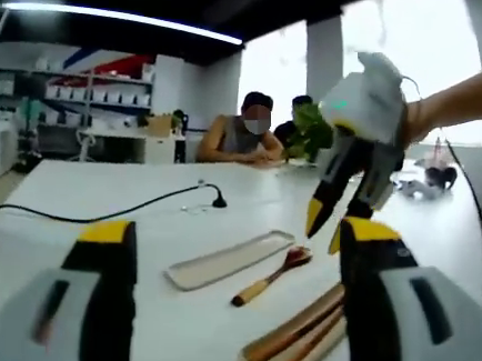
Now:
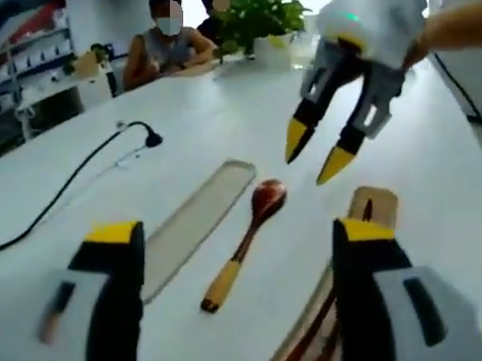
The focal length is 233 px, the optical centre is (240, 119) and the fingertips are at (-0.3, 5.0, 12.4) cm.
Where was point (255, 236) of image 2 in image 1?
[283, 273]
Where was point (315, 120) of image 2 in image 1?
[333, 200]
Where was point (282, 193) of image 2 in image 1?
[309, 256]
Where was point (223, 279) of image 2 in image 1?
[253, 289]
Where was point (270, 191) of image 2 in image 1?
[301, 252]
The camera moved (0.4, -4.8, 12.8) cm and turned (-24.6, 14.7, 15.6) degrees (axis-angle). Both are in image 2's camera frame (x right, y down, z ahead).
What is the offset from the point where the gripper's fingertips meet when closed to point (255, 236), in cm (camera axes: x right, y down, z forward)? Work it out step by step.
Match in image 1: (283, 273)
Lens distortion: too large to triangulate
Estimated depth: about 21.7 cm
Right of the camera: about 1.6 cm
Down from the camera: about 12.1 cm
From the fingertips = (right, down, depth) - fingertips = (1.6, 12.1, 21.7) - (-0.3, 5.0, 12.4) = (1.9, 7.1, 9.3) cm
Would the fingertips close on that exact spot? no
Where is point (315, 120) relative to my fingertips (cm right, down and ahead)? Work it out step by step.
Match in image 1: (333, 200)
Lens distortion: too large to triangulate
Estimated depth: about 21.8 cm
Right of the camera: about 7.3 cm
Down from the camera: about 0.1 cm
From the fingertips = (right, down, depth) - fingertips = (7.3, 0.1, 21.8) - (-0.3, 5.0, 12.4) = (7.6, -4.9, 9.4) cm
Would the fingertips close on that exact spot? no
